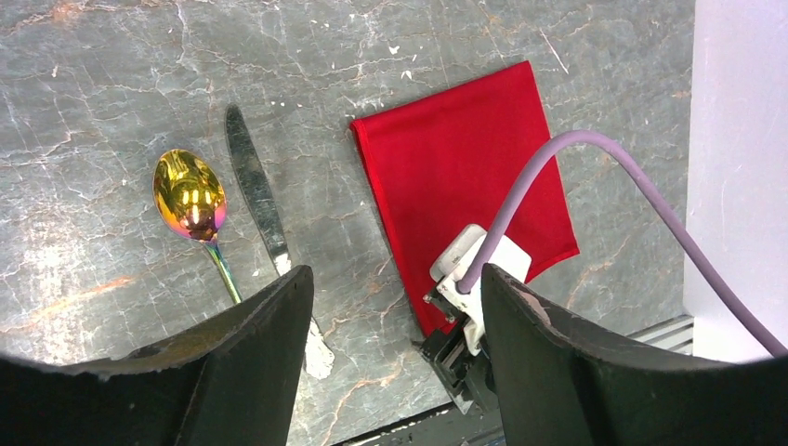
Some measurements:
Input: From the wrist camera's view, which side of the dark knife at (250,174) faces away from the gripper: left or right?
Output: Left.
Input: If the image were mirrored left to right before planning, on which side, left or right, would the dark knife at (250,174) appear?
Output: Right.
